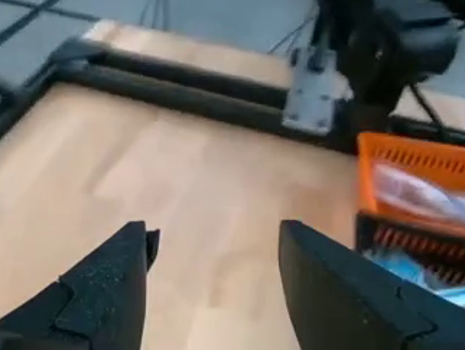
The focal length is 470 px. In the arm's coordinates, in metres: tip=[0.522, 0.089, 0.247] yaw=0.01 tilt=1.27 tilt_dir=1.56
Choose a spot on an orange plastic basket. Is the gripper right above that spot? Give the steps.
Orange plastic basket: pixel (454, 168)
Spot straight below the gripper: below the picture
Error right in the picture ≈ 0.271 m
Error up in the picture ≈ 0.268 m
Picture right, in the arm's axes = (cos(yaw), sin(yaw)) = (cos(0.01), sin(0.01)) = (1.000, 0.010)
Picture up, in the arm's axes = (-sin(yaw), cos(yaw)) = (-0.010, 1.000)
Move = error right × picture right + error up × picture up = 0.271 × (1.000, 0.010) + 0.268 × (-0.010, 1.000) = (0.268, 0.271) m
Goal = tip + move = (0.522, 0.089) + (0.268, 0.271) = (0.790, 0.360) m
Distance to move = √(0.268² + 0.271²) = 0.381 m
Lined up (within 0.02 m)? 0.381 ≥ 0.02, so no
